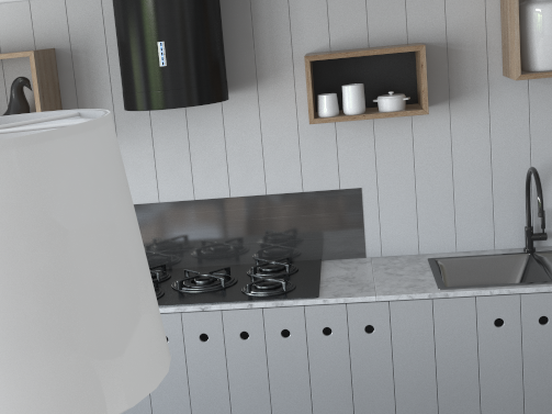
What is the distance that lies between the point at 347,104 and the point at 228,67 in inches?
21.7

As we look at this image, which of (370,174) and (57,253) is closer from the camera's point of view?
(57,253)

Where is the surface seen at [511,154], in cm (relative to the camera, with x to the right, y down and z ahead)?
(94, -21, 398)

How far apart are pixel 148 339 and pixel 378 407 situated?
107 inches

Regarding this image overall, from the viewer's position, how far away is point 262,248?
412cm

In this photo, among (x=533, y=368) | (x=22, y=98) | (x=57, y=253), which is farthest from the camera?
(x=22, y=98)

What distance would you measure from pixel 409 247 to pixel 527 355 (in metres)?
0.73

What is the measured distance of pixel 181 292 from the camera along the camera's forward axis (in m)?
3.77

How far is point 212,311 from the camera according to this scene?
359cm

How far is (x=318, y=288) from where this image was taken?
368 centimetres

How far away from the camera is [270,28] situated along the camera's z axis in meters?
3.94

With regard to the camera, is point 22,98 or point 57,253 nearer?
point 57,253

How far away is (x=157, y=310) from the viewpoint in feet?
3.55

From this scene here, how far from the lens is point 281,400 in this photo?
3.64m

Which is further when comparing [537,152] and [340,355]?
[537,152]

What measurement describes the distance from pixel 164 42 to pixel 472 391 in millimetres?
1705

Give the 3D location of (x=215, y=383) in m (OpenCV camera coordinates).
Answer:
(-0.23, 0.67, 3.65)

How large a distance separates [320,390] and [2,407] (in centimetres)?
283

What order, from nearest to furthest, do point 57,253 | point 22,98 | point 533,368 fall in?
point 57,253 → point 533,368 → point 22,98

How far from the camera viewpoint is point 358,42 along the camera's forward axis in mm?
3932

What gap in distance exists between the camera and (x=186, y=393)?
366 centimetres

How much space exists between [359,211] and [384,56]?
0.64 meters

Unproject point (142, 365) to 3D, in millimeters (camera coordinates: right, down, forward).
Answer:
(-139, 164, 997)
